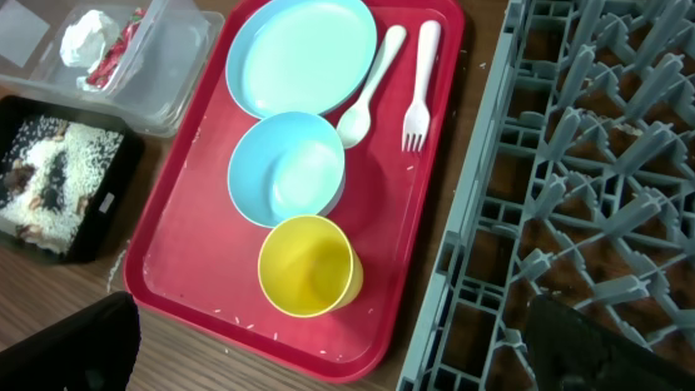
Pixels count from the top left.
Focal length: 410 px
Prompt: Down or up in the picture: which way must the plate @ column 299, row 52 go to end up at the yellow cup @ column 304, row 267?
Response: Down

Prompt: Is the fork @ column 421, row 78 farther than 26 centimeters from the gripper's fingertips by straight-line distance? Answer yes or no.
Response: Yes

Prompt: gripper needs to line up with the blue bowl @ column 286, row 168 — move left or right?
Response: Left

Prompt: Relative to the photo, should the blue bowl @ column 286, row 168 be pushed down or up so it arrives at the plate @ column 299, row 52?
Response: Up

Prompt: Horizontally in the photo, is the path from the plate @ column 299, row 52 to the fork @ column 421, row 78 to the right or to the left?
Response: Right

